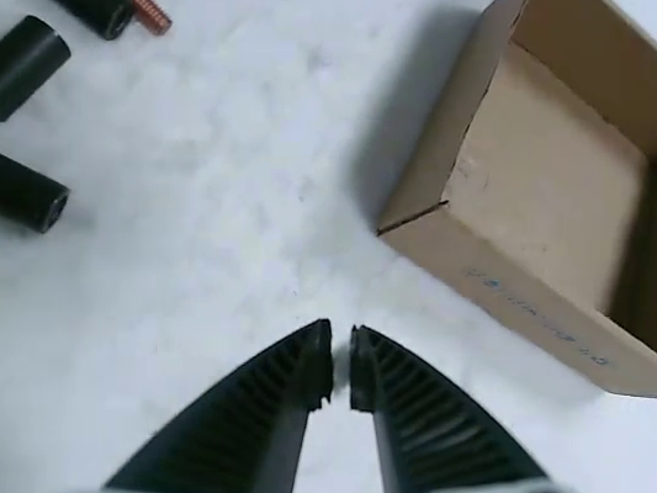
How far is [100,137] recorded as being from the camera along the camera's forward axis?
20.2 cm

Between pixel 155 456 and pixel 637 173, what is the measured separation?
0.317m

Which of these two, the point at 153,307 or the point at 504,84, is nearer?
the point at 153,307

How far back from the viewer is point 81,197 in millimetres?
195

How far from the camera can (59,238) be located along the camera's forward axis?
0.190 metres

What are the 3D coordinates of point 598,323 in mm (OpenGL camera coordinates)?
(107, -31, -219)

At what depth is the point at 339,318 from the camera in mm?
223

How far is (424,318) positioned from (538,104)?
0.449 feet

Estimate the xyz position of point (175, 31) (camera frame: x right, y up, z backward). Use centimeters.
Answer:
(-5.9, 8.4, -22.1)

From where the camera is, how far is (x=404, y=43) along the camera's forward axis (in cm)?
26.5

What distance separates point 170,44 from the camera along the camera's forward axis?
0.719 feet

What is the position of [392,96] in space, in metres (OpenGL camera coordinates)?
(0.029, 0.069, -0.256)

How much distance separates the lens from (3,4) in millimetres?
201

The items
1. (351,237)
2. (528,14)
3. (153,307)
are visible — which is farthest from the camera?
(528,14)

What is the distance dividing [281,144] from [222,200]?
1.38 inches

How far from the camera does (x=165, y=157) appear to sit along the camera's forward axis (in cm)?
20.9

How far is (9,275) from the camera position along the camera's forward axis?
18.2 centimetres

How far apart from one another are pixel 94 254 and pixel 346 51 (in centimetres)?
13.8

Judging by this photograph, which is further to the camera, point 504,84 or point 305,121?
point 504,84

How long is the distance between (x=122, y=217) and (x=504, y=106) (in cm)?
19.1

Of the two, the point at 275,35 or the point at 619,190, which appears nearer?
the point at 275,35

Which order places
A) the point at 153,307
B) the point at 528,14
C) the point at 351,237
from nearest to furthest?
the point at 153,307, the point at 351,237, the point at 528,14

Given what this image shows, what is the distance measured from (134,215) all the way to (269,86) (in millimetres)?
76
